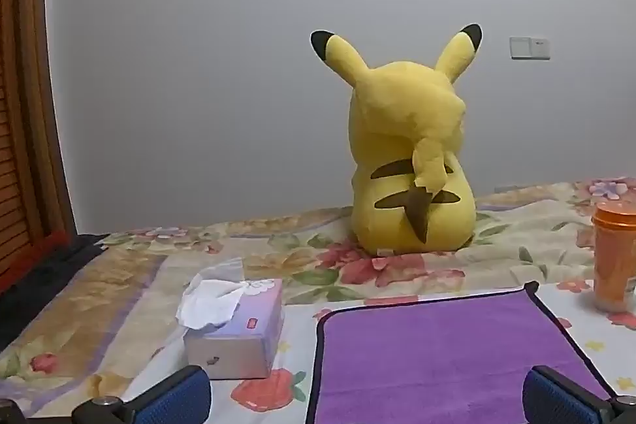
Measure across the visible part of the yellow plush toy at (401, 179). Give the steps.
Physical span ~ 35.2 cm
Endpoints: (397, 62), (405, 252)
Apparent span = sqrt((405 - 397)**2 + (252 - 62)**2) = 190 px
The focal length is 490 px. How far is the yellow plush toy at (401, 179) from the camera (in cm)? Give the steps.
Distance from the camera = focal length * physical span / apparent span = 490 * 35.2 / 190 = 90.8 cm
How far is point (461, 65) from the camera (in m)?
0.948
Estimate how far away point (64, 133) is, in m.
1.726
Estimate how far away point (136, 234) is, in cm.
104.9
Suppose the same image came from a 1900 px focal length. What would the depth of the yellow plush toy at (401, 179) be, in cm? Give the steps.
Distance from the camera = focal length * physical span / apparent span = 1900 * 35.2 / 190 = 352.0 cm
